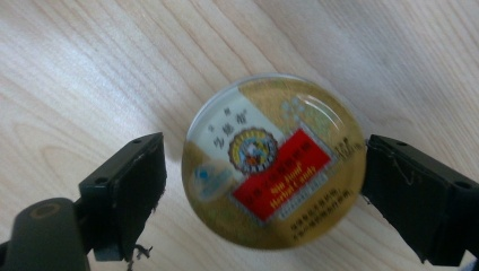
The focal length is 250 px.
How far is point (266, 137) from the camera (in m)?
0.090
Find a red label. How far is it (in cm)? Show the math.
Pixel: (270, 188)
Endpoints: (248, 208), (316, 143)
Size in pixels = sqrt((316 - 248)**2 + (208 - 143)**2) = 94 px
Actual size ~ 3.6 cm
Depth = focal length * actual size / size in pixels = 250 * 3.6 / 94 = 9.6 cm
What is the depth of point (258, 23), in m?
0.101
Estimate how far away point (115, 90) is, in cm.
10.6
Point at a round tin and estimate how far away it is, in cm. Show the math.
Pixel: (273, 163)
Endpoints: (208, 226), (335, 99)
Size in pixels = sqrt((335 - 208)**2 + (226 - 99)**2) = 180 px
Actual size ~ 6.9 cm
Depth = focal length * actual size / size in pixels = 250 * 6.9 / 180 = 9.6 cm
